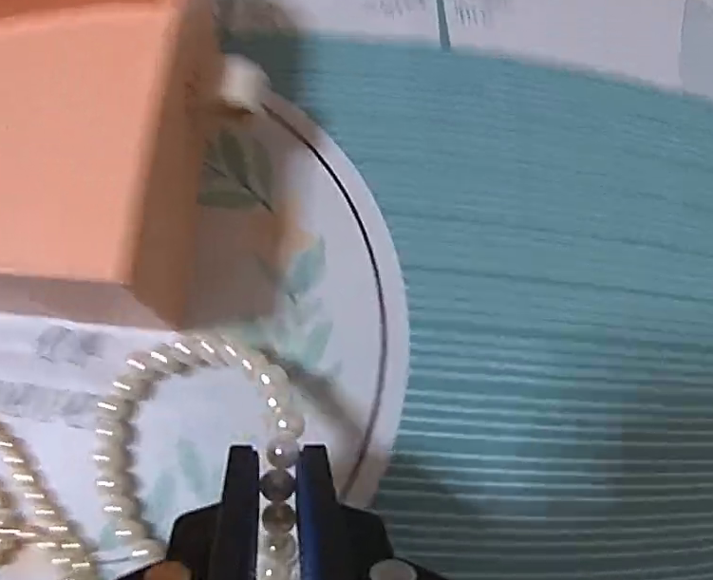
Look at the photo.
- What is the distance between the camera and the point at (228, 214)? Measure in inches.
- Around 6.9 inches.
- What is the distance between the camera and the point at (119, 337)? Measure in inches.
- Around 6.4 inches.
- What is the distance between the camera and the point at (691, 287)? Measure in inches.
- Around 7.0 inches.
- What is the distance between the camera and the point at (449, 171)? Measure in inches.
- Around 7.2 inches.
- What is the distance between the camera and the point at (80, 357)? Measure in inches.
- Around 6.3 inches.
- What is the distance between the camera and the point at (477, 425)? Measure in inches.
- Around 6.3 inches.
